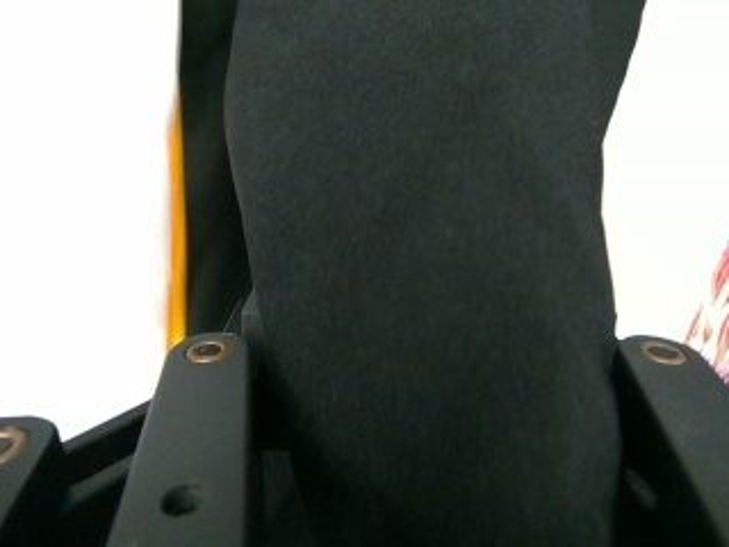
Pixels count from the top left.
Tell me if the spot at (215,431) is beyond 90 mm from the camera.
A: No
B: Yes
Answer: A
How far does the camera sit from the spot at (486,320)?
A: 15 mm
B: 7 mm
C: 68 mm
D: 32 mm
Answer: C
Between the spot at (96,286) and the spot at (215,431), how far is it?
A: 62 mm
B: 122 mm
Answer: B
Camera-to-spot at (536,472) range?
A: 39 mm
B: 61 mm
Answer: B
